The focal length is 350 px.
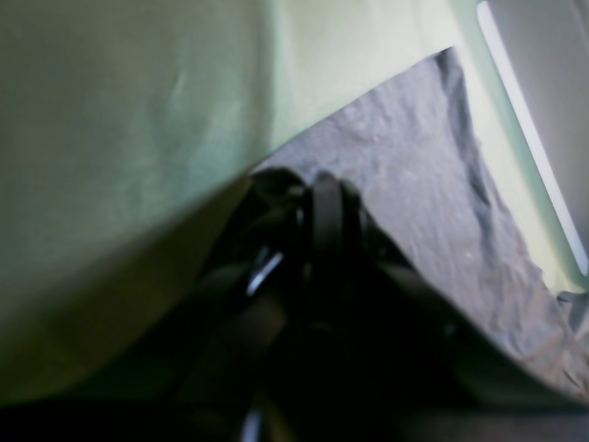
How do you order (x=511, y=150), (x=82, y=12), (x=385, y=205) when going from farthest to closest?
(x=511, y=150) > (x=385, y=205) > (x=82, y=12)

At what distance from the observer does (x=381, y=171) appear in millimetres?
311

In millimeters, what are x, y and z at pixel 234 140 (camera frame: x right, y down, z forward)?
(-40, -55, 241)

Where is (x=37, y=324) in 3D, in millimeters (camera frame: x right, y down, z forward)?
(-117, 48, 165)

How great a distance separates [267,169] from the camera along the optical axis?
0.822 feet

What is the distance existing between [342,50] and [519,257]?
34.3 centimetres

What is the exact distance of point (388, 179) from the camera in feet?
1.032

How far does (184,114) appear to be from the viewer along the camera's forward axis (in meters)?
0.224

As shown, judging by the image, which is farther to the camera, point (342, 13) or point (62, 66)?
point (342, 13)

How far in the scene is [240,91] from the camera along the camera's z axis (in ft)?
0.823

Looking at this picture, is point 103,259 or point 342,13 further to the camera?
point 342,13

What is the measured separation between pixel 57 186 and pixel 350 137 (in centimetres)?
21.3

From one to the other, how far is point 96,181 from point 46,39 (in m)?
0.079

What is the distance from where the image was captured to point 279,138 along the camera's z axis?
0.263 metres

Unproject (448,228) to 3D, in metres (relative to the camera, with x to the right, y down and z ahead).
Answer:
(0.162, 0.008, 0.356)

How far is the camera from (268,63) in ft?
0.888

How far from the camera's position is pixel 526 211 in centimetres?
50.5

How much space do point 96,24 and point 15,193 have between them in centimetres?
10.7

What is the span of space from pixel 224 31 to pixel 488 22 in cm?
50.9

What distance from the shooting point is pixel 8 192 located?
0.168 metres

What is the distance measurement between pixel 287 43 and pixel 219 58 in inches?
2.74

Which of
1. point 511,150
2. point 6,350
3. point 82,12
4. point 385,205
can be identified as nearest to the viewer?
point 6,350

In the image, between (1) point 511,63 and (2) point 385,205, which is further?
(1) point 511,63
